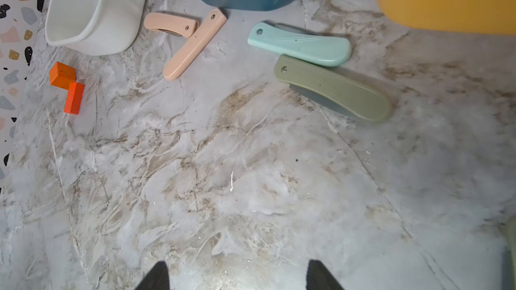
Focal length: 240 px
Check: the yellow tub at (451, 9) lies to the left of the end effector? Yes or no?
no
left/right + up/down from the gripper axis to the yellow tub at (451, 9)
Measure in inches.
right: 4.6 inches, up: 3.5 inches
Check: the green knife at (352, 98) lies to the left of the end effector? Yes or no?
no
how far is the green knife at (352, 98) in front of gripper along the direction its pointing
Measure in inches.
4.3 inches
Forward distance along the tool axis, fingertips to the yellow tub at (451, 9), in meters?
0.086 meters
